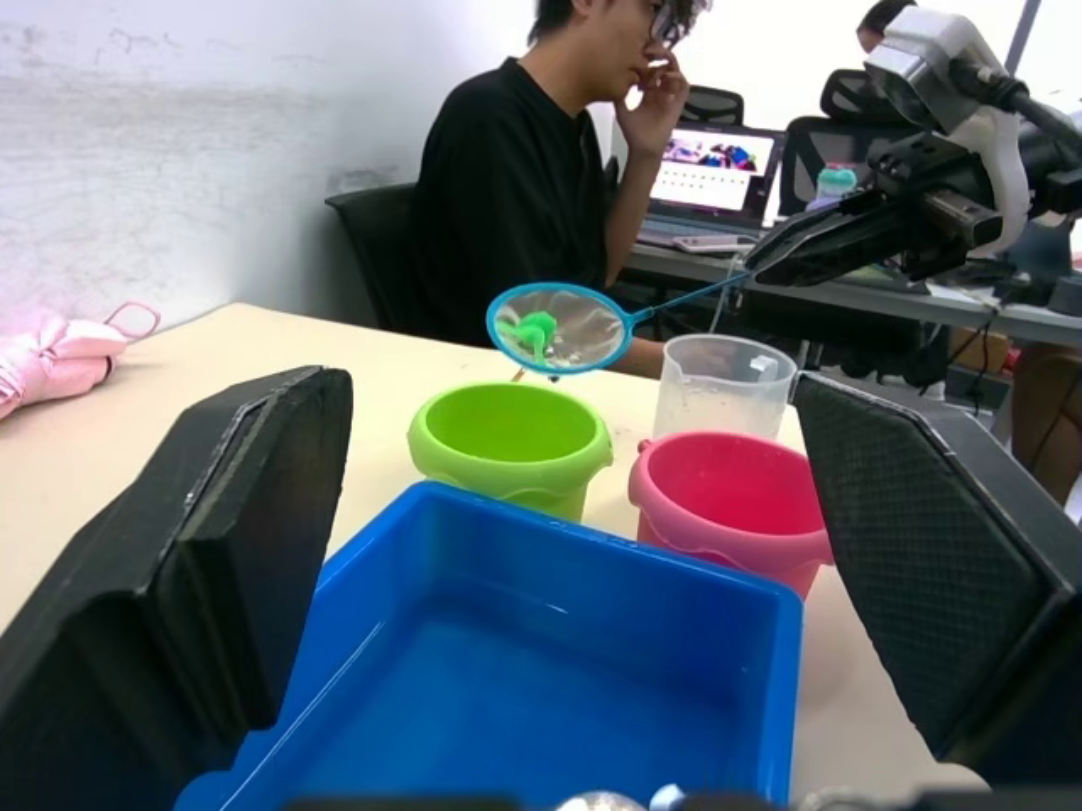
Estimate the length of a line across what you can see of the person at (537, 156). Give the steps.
Real span ~ 32.7 cm
Endpoints: (434, 121), (650, 196)
Span in pixels = sqrt((650 - 434)**2 + (196 - 121)**2) = 229 px
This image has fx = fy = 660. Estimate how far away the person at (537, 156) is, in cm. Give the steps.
Distance = focal length * real span / span in pixels = 660 * 32.7 / 229 = 94.2 cm
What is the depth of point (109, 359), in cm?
58.2
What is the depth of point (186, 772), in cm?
6.5
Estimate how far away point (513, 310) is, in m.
0.430
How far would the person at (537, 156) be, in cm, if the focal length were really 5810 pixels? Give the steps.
Distance = focal length * real span / span in pixels = 5810 * 32.7 / 229 = 829.6 cm
